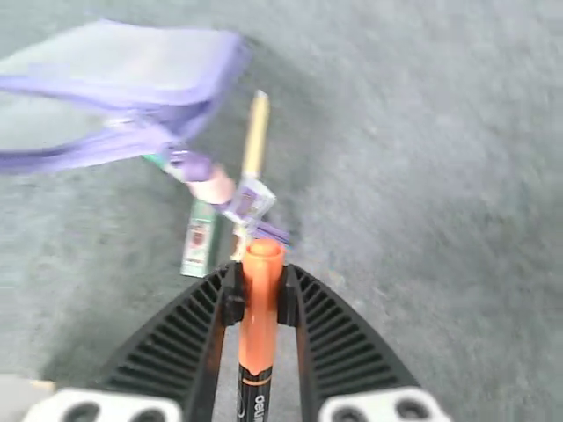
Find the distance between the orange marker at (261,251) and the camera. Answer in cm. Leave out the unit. 12.2
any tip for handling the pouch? grip it gently by the edge
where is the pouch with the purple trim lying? it's on the grey surface, next to a few small loose items.
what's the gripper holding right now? an orange and black marker or pen
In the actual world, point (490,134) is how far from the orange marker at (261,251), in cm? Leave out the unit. 24.8
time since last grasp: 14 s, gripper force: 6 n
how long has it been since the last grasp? it's been 14 seconds since the last grasp.
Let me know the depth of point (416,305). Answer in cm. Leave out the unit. 27.8
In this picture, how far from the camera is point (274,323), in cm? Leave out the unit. 12.7
